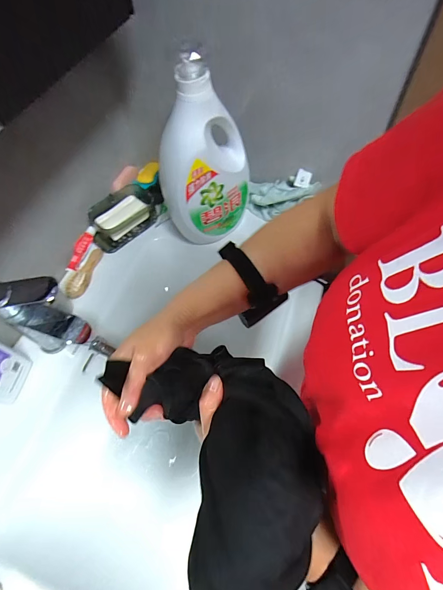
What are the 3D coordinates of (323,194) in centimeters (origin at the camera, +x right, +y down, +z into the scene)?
(11.1, -10.9, 33.7)

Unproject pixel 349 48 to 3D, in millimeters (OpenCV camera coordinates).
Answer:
(211, -404, 507)

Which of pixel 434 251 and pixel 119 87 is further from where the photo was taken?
pixel 119 87

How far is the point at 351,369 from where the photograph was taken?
21.7 centimetres

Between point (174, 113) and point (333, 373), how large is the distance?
0.448m

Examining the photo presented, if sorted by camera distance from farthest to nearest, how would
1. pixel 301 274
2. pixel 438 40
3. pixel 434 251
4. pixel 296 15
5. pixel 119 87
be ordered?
pixel 119 87, pixel 296 15, pixel 438 40, pixel 301 274, pixel 434 251

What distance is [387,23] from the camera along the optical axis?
45.8cm

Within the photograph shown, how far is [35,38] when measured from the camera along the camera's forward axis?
50.4 cm

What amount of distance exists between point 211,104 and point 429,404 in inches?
18.51

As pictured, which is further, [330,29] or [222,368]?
[330,29]

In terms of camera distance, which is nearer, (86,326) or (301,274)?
(301,274)

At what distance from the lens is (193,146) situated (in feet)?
1.677

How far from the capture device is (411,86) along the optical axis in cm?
48.3

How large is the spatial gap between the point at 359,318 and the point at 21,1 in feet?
2.128

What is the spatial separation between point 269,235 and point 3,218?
49.0 centimetres

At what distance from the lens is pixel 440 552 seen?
5.82 inches

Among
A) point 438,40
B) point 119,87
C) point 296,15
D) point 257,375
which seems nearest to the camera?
point 257,375

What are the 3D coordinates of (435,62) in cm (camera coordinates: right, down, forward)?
(31.1, -33.7, 44.7)

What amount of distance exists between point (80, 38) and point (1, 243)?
35.8cm

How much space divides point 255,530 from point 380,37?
0.659 metres

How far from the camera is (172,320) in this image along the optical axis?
12.89 inches

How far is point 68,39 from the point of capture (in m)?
0.503

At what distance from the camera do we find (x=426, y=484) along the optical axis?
6.36 inches
